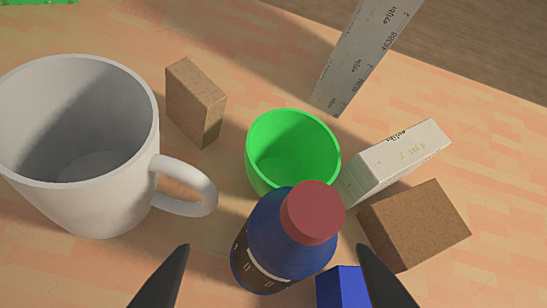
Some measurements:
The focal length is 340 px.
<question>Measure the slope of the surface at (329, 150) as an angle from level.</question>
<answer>83 degrees</answer>
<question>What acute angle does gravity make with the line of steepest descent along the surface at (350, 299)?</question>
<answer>90 degrees</answer>
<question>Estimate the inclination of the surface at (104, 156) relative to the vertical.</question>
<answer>90 degrees</answer>
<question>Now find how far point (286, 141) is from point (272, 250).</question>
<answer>5 in</answer>
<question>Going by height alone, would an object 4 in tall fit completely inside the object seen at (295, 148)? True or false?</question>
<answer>false</answer>
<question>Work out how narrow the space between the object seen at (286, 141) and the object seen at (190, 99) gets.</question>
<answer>1 in</answer>
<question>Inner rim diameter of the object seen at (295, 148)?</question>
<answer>3 in</answer>
